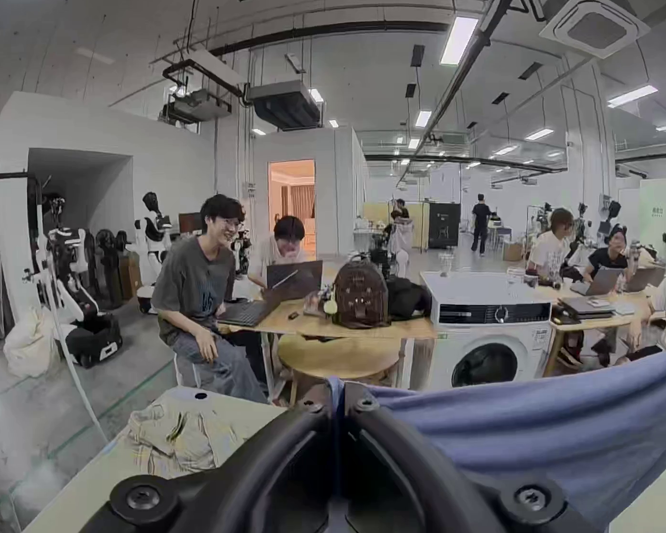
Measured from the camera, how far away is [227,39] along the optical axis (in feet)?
11.788

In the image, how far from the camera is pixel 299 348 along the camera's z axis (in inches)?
62.08

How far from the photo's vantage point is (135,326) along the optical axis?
268.5 cm

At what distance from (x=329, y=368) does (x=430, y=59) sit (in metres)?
6.863

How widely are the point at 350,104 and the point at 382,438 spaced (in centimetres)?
776.1

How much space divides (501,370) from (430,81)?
277.09 inches

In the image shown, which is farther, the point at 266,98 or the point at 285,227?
the point at 266,98

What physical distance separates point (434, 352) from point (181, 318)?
118.8 centimetres

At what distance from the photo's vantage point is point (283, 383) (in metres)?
1.711

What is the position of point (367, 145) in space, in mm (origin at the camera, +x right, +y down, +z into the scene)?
(938, -3316, 6975)

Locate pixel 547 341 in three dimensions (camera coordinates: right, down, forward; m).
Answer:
(1.034, 0.363, 1.017)

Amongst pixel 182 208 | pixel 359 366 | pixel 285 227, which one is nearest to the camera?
pixel 359 366

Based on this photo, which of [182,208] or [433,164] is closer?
[182,208]

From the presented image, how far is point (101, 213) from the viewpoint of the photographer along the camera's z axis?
3633 mm

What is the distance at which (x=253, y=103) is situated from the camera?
4302mm

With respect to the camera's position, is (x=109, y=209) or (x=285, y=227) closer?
(x=285, y=227)

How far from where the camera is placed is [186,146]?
4662 mm

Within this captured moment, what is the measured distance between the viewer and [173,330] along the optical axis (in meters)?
1.253

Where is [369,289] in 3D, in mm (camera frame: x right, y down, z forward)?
(148, 93, 1108)

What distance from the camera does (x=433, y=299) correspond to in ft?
3.752

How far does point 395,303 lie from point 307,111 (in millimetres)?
4888

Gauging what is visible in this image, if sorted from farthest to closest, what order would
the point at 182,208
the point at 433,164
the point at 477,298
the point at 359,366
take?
the point at 433,164
the point at 182,208
the point at 359,366
the point at 477,298

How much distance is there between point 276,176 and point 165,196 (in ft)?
8.569
